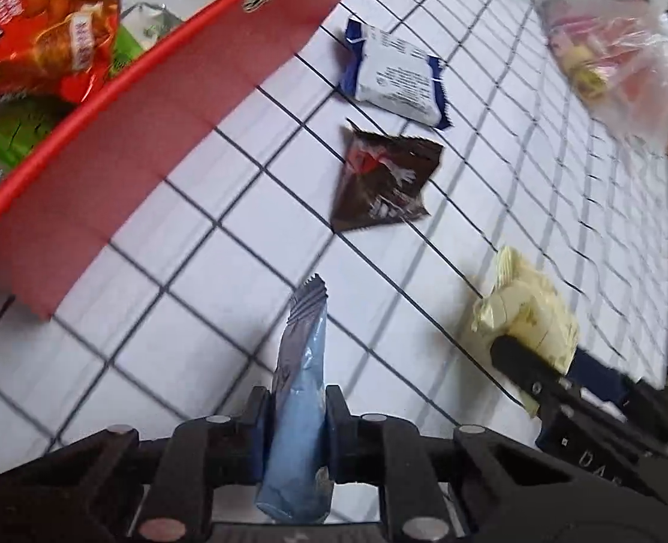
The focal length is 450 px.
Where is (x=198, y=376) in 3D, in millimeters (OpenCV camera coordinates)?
(-55, 43, 174)

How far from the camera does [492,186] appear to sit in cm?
30.2

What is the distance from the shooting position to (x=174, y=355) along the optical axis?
17.1 cm

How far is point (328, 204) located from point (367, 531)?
0.18 m

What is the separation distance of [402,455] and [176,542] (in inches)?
1.91

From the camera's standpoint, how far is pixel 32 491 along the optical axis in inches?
2.27

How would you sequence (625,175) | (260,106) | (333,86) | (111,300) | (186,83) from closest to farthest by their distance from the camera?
(186,83) → (111,300) → (260,106) → (333,86) → (625,175)

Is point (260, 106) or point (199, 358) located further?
point (260, 106)

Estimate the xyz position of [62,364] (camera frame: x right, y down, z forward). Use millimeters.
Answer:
(-104, 35, 147)

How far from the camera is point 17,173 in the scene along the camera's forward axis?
0.06 meters

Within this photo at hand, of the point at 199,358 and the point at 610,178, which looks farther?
the point at 610,178

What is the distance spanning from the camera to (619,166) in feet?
1.52

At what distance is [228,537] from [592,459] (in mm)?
141

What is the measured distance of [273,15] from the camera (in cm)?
13.3

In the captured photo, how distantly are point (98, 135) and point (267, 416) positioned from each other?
0.09 m

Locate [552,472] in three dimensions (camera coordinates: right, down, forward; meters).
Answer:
(0.044, 0.039, 0.075)

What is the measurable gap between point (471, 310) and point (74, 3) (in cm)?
25.6

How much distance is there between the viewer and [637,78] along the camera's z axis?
39.5 centimetres

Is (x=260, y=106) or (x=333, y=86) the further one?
(x=333, y=86)

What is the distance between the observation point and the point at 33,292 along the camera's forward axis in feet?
0.36

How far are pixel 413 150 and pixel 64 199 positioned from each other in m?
0.17

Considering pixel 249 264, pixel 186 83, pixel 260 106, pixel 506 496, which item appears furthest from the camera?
pixel 260 106

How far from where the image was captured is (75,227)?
11.1cm
